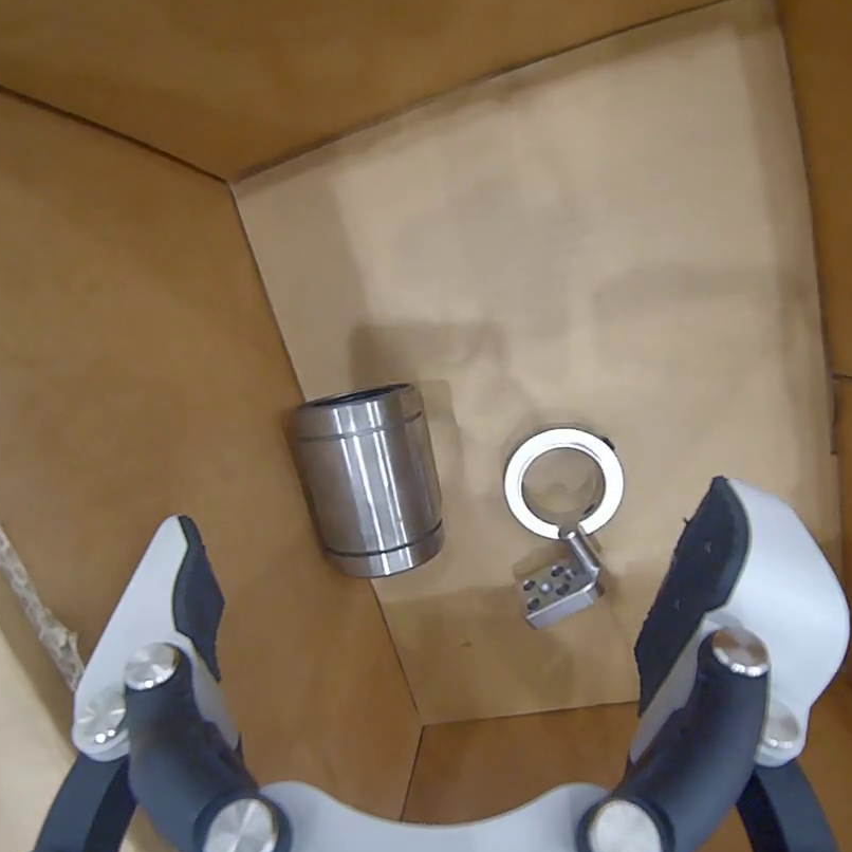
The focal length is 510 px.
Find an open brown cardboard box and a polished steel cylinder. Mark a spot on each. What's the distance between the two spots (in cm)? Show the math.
Open brown cardboard box: pixel (538, 92), depth ≈ 18.2 cm
Polished steel cylinder: pixel (368, 486), depth ≈ 18.8 cm
Difference across the image ≈ 16.1 cm
Depth difference = 18.8 − 18.2 = 0.6 cm
Total distance = √(difference across the image² + depth difference²) = √(16.1² + 0.6²) = 16.1 cm
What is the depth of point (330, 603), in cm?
21.8
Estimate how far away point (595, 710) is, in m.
0.263
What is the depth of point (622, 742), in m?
0.242
